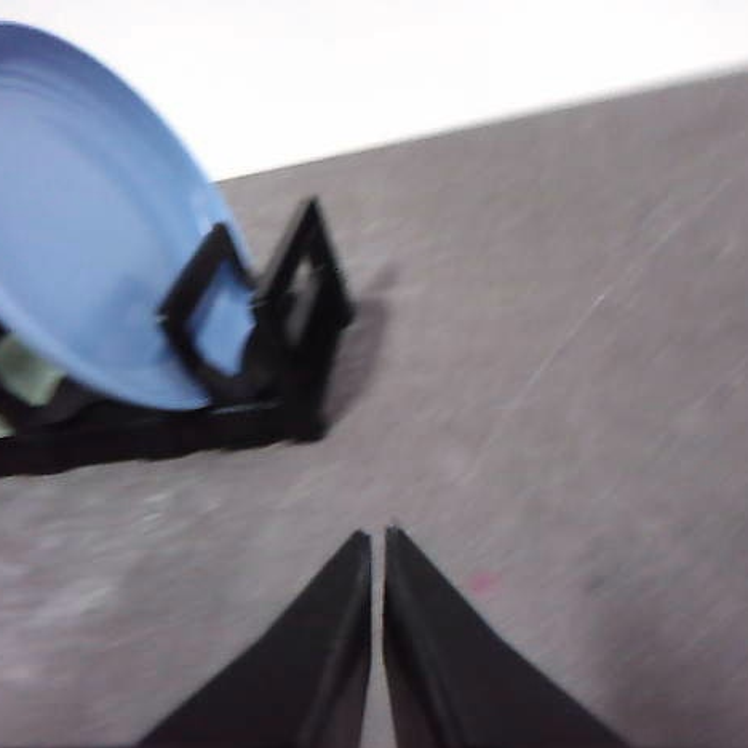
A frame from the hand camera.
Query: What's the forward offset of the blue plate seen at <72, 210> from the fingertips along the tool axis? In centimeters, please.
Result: ~26.3 centimeters
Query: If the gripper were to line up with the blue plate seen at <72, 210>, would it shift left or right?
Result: left
